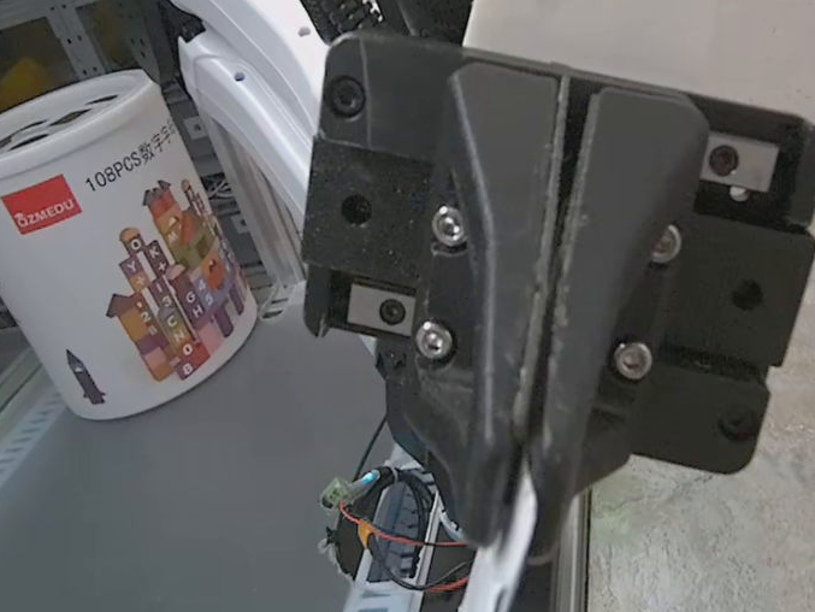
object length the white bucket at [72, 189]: 26.3 centimeters
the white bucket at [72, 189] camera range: 59.9 centimeters
